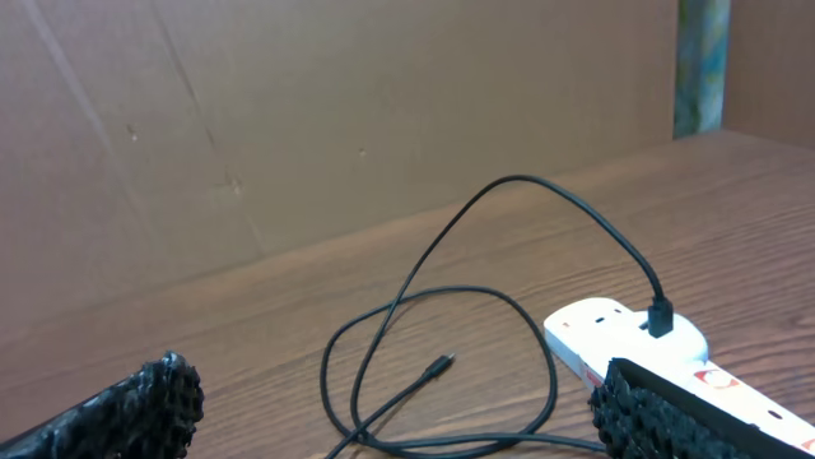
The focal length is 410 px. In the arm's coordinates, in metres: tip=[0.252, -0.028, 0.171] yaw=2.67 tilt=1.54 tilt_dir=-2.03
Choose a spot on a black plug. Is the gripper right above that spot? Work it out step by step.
Black plug: pixel (660, 316)
Spot straight below the gripper: below the picture
Gap right in the picture ≈ 0.132 m
Gap up in the picture ≈ 0.138 m
Picture right, in the arm's axes = (cos(yaw), sin(yaw)) = (cos(2.67), sin(2.67)) = (-0.891, 0.454)
Picture up, in the arm's axes = (-sin(yaw), cos(yaw)) = (-0.454, -0.891)
Move = gap right × picture right + gap up × picture up = 0.132 × (-0.891, 0.454) + 0.138 × (-0.454, -0.891) = (-0.180, -0.063) m
Goal = tip + move = (0.252, -0.028) + (-0.180, -0.063) = (0.072, -0.091) m
Length of the move = √((-0.180)² + (-0.063)²) = 0.191 m
Lined up (within 0.02 m)? 0.191 ≥ 0.02, so no
